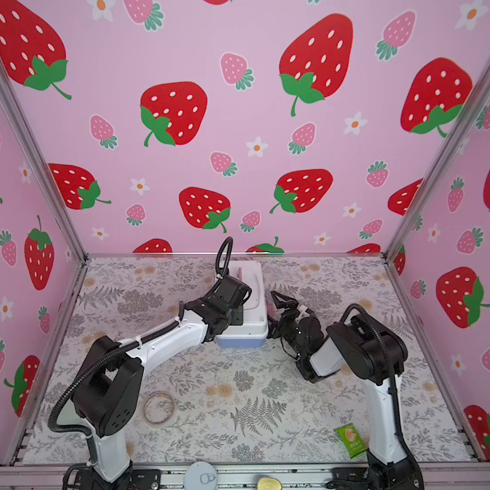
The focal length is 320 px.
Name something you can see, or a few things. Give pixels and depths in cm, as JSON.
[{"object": "green snack packet", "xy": [354, 445], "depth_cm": 80.1}, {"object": "clear tape roll", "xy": [158, 407], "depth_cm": 88.2}]
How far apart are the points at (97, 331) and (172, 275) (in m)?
0.32
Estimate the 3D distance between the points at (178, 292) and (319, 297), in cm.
49.0
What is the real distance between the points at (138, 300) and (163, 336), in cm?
58.7
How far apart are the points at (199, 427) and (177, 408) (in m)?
0.08
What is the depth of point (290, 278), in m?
1.17
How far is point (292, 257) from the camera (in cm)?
123.9
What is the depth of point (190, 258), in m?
1.23
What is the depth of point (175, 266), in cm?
121.1
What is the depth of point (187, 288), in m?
1.15
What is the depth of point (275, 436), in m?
0.83
